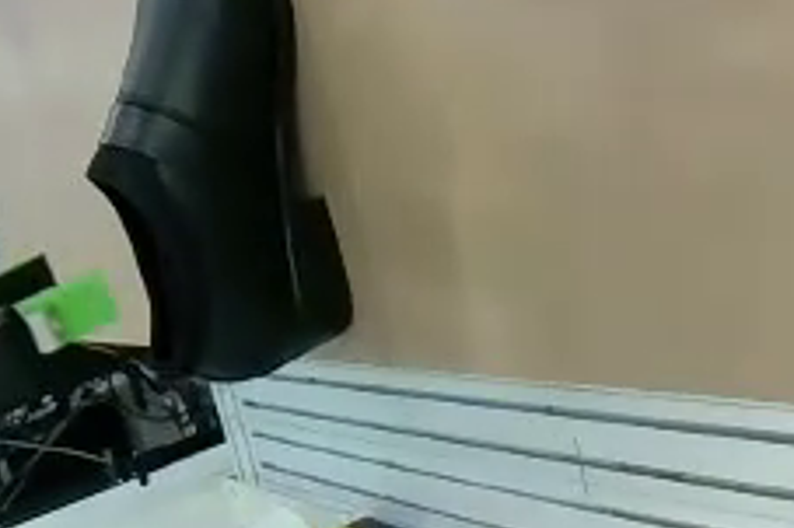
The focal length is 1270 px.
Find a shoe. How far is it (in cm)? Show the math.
Position in the image: (194, 166)
Edges: (112, 114), (297, 76)
Span in pixels = sqrt((297 - 112)**2 + (114 - 76)**2) = 189 px
Actual span ~ 8.9 cm
Depth = focal length * actual span / span in pixels = 1270 * 8.9 / 189 = 59.8 cm
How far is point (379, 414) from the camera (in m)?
0.93
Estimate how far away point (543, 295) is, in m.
0.49
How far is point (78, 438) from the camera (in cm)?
397.5
